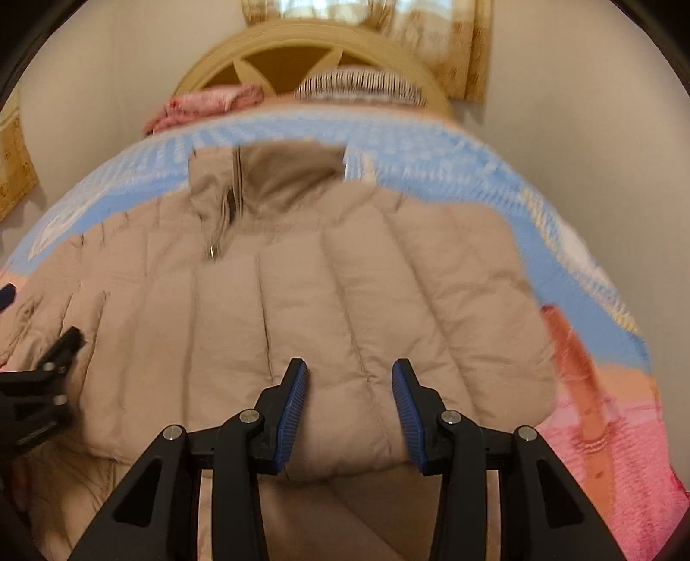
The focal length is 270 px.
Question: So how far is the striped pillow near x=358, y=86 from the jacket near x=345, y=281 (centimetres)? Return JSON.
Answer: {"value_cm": 128.9}

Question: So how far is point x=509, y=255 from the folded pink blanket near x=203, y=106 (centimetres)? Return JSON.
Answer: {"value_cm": 131.7}

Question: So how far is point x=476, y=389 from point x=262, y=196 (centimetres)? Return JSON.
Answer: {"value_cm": 25.8}

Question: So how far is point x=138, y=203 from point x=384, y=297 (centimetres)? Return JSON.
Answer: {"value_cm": 46.5}

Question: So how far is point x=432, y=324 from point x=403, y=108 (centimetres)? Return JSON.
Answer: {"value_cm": 118.9}

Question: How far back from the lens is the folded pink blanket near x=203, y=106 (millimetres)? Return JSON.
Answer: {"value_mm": 833}

